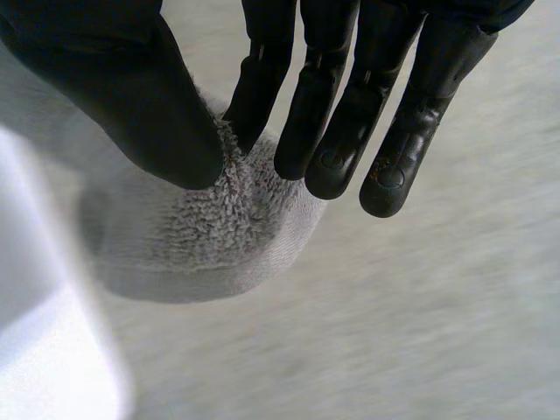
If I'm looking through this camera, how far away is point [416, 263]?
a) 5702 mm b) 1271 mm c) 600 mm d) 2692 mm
c)

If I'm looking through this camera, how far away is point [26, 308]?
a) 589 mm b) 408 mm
b)

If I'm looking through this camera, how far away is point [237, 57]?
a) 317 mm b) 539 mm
b)

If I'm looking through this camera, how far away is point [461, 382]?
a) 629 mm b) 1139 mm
a)

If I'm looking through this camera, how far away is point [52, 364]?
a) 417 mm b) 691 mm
a)

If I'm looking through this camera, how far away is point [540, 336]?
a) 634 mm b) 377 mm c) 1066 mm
a)

